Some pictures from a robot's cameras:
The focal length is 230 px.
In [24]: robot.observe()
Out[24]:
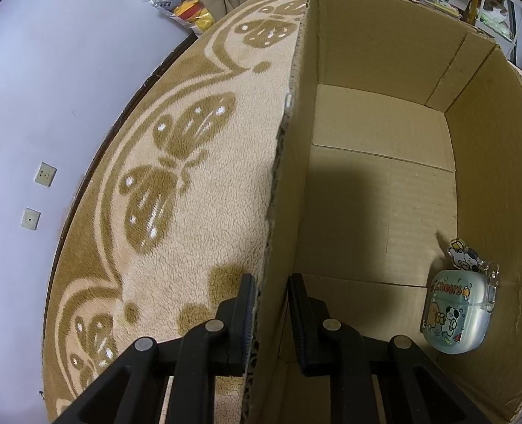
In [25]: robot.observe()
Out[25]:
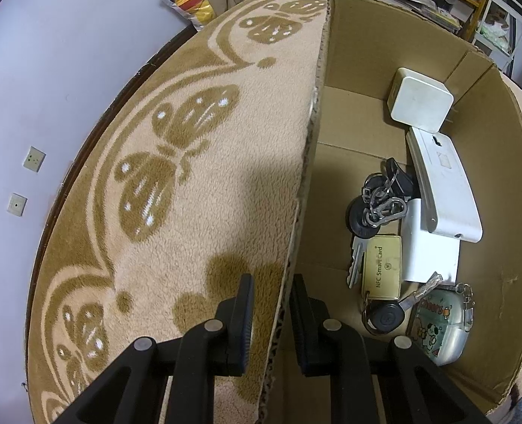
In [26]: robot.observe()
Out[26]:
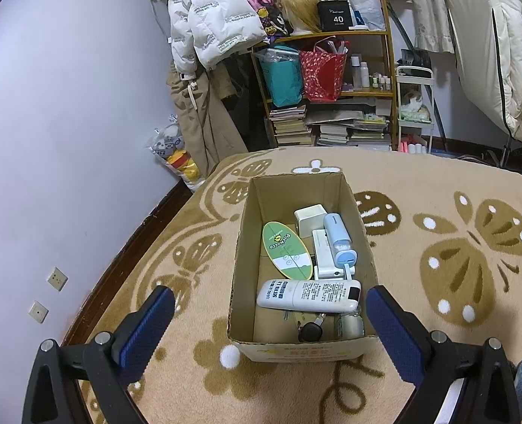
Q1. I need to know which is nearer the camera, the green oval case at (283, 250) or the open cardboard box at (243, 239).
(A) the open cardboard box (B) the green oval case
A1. A

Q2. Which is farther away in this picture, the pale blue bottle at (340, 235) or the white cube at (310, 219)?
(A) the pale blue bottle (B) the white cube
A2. B

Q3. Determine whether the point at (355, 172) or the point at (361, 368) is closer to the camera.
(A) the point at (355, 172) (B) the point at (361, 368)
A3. B

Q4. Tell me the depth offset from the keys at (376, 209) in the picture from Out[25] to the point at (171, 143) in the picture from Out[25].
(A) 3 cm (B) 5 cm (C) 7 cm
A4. C

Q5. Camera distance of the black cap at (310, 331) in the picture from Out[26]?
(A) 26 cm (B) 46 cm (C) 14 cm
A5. A

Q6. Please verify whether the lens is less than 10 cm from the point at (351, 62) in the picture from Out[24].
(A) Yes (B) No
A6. B

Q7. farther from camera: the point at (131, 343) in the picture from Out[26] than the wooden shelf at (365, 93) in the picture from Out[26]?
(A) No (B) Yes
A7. A

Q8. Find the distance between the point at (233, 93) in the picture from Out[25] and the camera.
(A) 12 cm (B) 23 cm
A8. B

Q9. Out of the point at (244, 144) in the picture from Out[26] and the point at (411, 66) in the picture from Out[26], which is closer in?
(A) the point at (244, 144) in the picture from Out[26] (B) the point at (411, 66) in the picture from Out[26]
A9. B

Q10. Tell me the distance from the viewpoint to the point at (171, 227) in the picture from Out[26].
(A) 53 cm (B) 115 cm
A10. A

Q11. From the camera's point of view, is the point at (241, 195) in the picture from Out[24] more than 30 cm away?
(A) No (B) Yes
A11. A

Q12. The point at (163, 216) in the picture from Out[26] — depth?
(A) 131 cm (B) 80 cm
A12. A

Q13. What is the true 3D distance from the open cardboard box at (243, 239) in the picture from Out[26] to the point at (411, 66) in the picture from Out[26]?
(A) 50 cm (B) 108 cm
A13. B

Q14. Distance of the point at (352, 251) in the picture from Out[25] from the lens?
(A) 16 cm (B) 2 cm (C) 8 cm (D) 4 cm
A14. A

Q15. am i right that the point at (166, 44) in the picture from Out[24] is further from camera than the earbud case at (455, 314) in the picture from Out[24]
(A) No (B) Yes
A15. B

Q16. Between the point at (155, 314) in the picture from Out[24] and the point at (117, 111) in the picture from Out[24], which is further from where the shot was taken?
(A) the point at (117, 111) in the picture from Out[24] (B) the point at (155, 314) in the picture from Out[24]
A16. A

